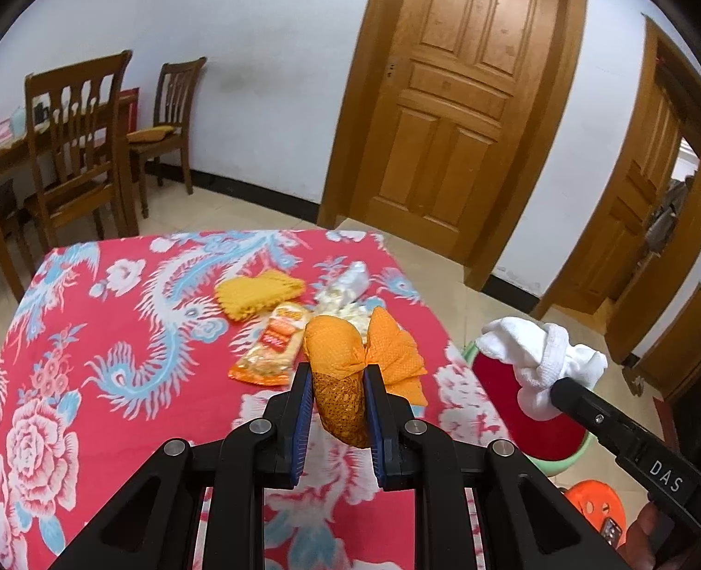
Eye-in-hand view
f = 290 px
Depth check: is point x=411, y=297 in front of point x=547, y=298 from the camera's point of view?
Yes.

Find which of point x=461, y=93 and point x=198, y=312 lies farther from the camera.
Looks like point x=461, y=93.

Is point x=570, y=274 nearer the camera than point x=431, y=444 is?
No.

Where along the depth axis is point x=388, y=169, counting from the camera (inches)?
Approximately 59.1 inches.

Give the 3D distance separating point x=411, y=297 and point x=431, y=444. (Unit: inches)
They're about 12.4 inches apart.

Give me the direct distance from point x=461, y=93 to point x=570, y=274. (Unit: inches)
Best guess: 42.8 inches.

